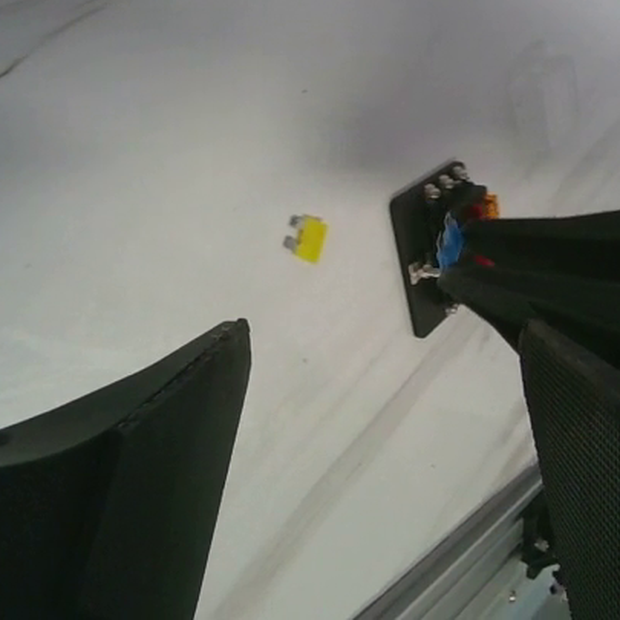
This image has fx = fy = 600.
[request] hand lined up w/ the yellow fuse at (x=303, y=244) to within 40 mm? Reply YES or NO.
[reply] NO
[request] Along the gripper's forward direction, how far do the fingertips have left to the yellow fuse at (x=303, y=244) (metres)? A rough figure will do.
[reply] roughly 0.09 m
